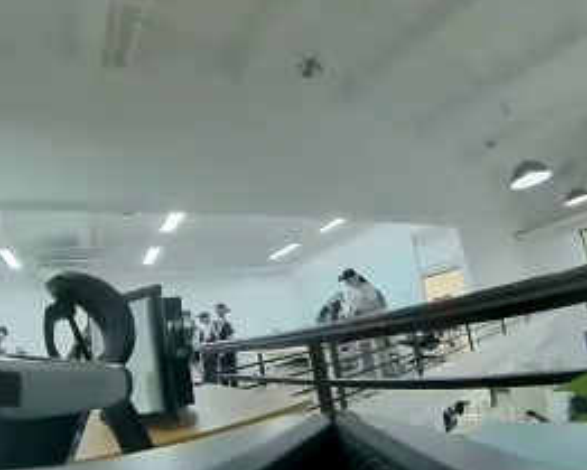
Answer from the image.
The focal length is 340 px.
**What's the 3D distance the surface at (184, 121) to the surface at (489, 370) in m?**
4.83 m.

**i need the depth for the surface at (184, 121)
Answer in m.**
3.08 m.

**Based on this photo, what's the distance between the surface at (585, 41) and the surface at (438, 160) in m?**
2.73 m.

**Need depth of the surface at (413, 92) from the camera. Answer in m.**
4.04 m.

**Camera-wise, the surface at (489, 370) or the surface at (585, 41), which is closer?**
The surface at (585, 41).

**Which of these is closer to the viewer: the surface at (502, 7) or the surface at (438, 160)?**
The surface at (502, 7).

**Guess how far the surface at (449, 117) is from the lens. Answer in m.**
4.46 m.

